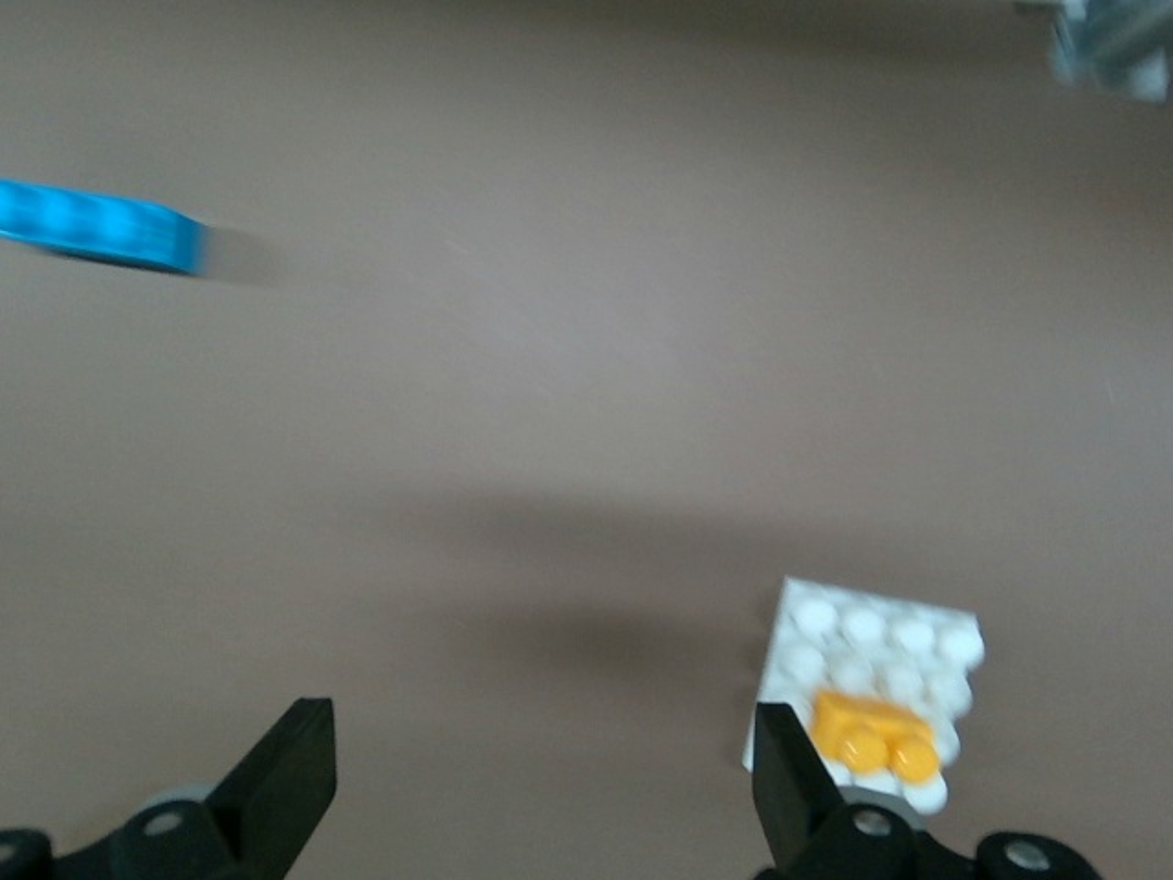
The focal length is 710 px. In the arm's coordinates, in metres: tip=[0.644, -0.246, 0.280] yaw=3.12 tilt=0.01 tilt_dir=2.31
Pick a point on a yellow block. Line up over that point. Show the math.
Yellow block: pixel (869, 734)
Spot straight below the gripper: (573, 502)
Offset right in the picture: about 0.172 m
Offset up in the picture: about -0.132 m
Picture right, in the arm's axes = (cos(yaw), sin(yaw)) = (cos(3.12), sin(3.12)) = (-1.000, 0.022)
Picture up, in the arm's axes = (-sin(yaw), cos(yaw)) = (-0.022, -1.000)
Move = offset right * picture right + offset up * picture up = 0.172 * (-1.000, 0.022) + (-0.132) * (-0.022, -1.000) = (-0.169, 0.136) m
Target = tip + move = (0.644, -0.246) + (-0.169, 0.136) = (0.475, -0.110) m
Length of the move = sqrt((-0.169)^2 + 0.136^2) = 0.217 m
Already lined up (within 0.02 m)? 0.217 >= 0.02, so no
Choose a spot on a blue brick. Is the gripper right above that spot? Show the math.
Blue brick: pixel (136, 233)
Spot straight below the gripper: (573, 502)
Offset right in the picture: about -0.235 m
Offset up in the picture: about 0.162 m
Picture right, in the arm's axes = (cos(yaw), sin(yaw)) = (cos(3.12), sin(3.12)) = (-1.000, 0.022)
Picture up, in the arm's axes = (-sin(yaw), cos(yaw)) = (-0.022, -1.000)
Move = offset right * picture right + offset up * picture up = -0.235 * (-1.000, 0.022) + 0.162 * (-0.022, -1.000) = (0.231, -0.167) m
Target = tip + move = (0.644, -0.246) + (0.231, -0.167) = (0.875, -0.413) m
Length of the move = sqrt(0.231^2 + (-0.167)^2) = 0.285 m
Lined up (within 0.02 m)? 0.285 >= 0.02, so no
